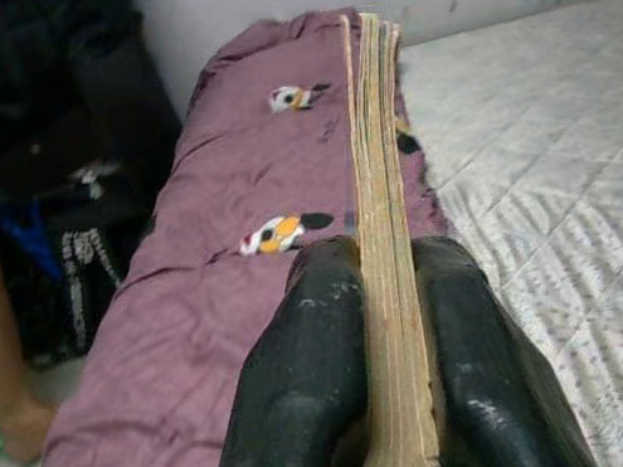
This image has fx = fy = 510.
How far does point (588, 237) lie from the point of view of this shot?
Point (588, 237) sits about 59.2 centimetres away.
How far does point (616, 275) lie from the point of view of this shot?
Point (616, 275) sits about 53.4 centimetres away.
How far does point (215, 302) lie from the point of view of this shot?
Point (215, 302) sits about 66.7 centimetres away.
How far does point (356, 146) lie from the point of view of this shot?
Point (356, 146) sits about 10.7 centimetres away.
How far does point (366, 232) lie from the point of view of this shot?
Point (366, 232) sits about 8.8 centimetres away.
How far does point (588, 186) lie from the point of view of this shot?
Point (588, 186) sits about 66.3 centimetres away.
